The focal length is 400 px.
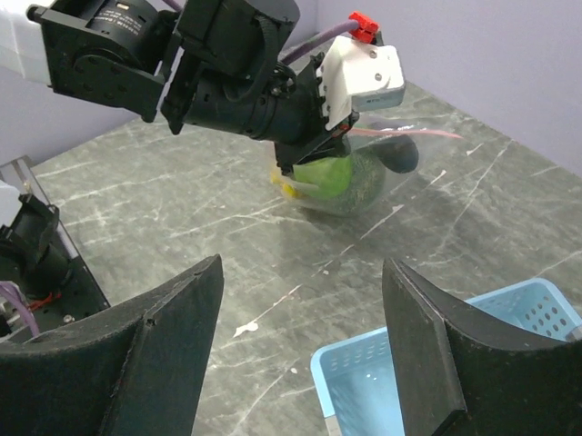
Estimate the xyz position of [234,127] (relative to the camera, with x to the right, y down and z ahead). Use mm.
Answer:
(-46, -74, 327)

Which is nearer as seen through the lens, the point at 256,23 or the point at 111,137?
the point at 256,23

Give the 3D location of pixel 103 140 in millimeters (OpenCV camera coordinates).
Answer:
(-355, -148, 771)

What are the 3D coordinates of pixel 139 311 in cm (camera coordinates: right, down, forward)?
(-3.5, 2.1, 9.3)

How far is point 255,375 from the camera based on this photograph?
1.579 ft

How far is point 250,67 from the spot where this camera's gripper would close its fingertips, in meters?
0.19

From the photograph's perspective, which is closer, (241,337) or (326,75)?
(326,75)

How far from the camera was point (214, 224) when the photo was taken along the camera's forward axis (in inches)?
24.70

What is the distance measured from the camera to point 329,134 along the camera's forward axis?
341 mm

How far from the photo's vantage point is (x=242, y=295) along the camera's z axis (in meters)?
0.55

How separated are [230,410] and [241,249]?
22.2 centimetres

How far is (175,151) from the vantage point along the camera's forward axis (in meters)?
0.74

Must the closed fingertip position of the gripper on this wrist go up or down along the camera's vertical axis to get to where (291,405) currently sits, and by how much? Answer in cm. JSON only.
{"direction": "down", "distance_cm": 19.9}

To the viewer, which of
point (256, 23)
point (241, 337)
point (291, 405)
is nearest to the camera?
point (256, 23)

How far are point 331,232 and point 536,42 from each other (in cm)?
44.6

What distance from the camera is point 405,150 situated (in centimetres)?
45.9

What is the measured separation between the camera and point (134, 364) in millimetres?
81

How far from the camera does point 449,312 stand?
0.287 ft

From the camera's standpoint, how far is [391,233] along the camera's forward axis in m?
0.59

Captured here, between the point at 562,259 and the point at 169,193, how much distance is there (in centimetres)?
61.9

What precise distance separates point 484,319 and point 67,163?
0.80 m

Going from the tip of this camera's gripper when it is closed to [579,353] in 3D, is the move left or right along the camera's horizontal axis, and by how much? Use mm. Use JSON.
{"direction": "right", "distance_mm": 26}

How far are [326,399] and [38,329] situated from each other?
1.275ft

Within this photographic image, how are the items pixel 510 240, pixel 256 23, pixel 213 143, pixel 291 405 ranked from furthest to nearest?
pixel 213 143 → pixel 510 240 → pixel 291 405 → pixel 256 23

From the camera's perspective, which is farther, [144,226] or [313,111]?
[144,226]

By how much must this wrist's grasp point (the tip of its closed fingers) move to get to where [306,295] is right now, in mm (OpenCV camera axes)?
(18, 88, 392)

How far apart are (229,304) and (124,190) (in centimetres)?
29.6
